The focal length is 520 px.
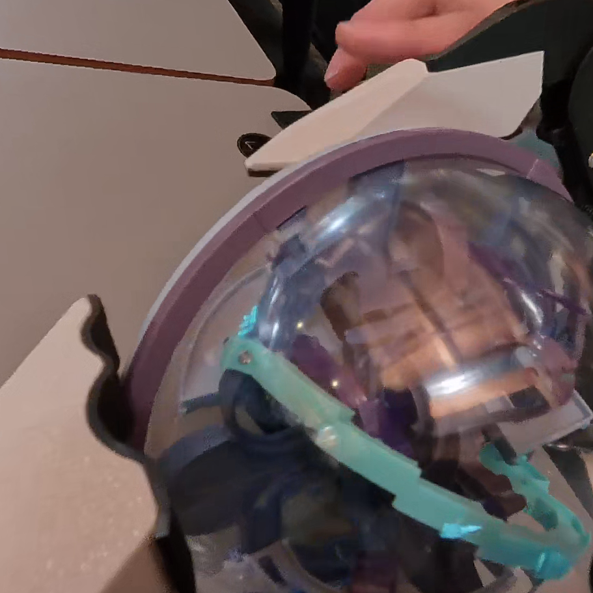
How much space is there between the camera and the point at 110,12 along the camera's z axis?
1.431 feet

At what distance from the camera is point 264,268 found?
12.1cm

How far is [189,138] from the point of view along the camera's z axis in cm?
36.1

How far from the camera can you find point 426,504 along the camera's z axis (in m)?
0.094

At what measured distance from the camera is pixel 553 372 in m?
0.108

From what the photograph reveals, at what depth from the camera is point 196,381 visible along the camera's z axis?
0.119 metres

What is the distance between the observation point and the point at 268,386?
0.345 feet
